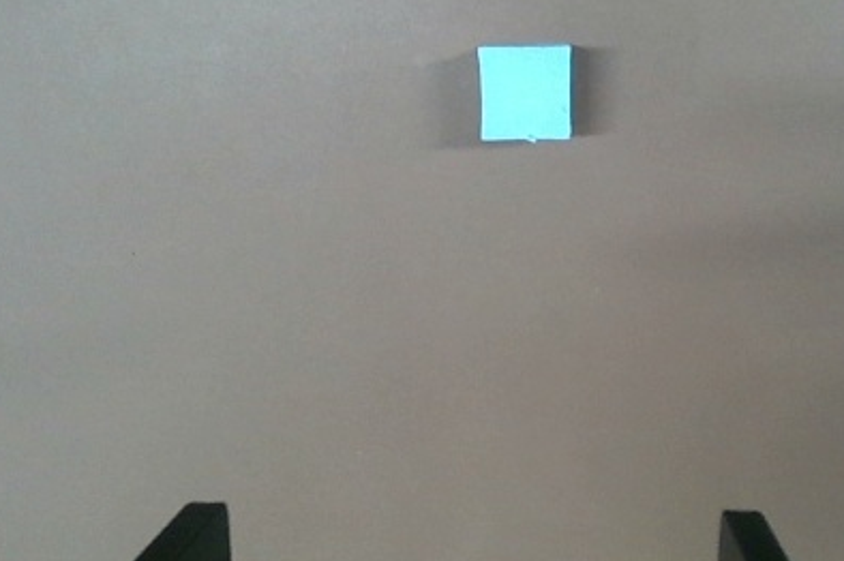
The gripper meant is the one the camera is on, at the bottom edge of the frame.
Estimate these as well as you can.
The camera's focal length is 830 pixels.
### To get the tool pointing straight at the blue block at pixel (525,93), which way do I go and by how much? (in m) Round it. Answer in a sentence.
Adjust 0.01 m right and 0.13 m up.

